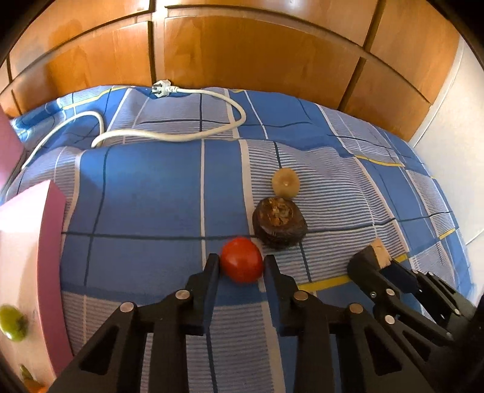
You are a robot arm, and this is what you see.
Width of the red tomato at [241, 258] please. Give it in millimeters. 27 millimeters
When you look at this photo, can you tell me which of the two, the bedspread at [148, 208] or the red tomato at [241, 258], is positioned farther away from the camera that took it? the bedspread
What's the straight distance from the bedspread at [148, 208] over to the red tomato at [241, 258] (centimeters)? 8.5 centimeters
